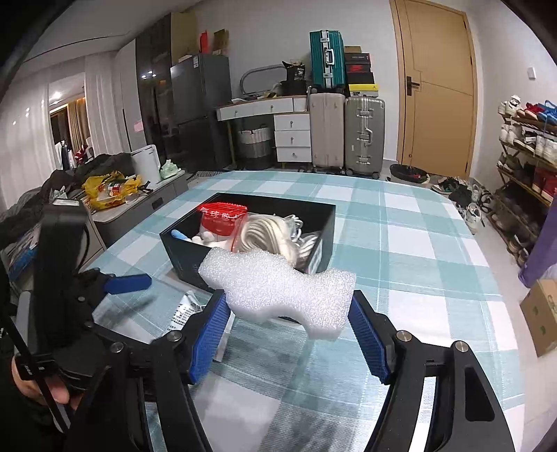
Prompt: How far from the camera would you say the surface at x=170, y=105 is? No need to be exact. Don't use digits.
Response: one hundred ninety-seven centimetres

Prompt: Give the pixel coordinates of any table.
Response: x=418, y=243

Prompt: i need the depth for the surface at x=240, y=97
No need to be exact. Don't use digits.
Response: two hundred eight centimetres

